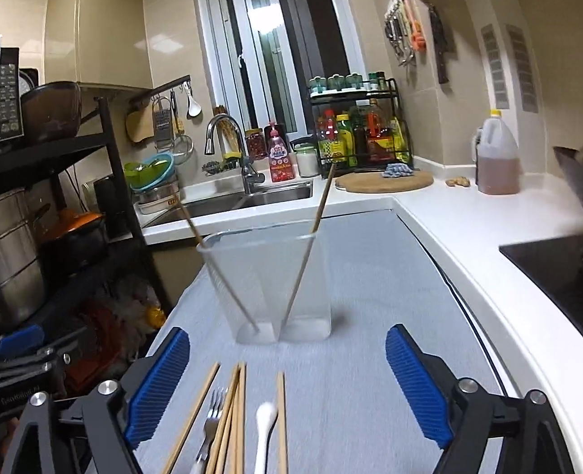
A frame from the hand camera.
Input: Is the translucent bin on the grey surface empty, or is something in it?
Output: It has two thin wooden sticks standing in it.
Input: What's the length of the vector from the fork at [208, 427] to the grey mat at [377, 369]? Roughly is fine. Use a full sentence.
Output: The 3D distance between the fork at [208, 427] and the grey mat at [377, 369] comes to 0.20m.
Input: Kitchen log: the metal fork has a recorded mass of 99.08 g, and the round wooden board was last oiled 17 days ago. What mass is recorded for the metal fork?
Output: 99.08 g
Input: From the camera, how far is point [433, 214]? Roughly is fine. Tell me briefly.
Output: Looking through the camera, point [433, 214] is about 0.57m away.
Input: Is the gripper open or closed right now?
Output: Open
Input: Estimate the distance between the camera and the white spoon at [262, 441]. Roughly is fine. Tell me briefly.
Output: The white spoon at [262, 441] is at a depth of 0.21m.
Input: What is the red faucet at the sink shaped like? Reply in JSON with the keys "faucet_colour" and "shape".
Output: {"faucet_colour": "silver, not red", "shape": "curved gooseneck"}
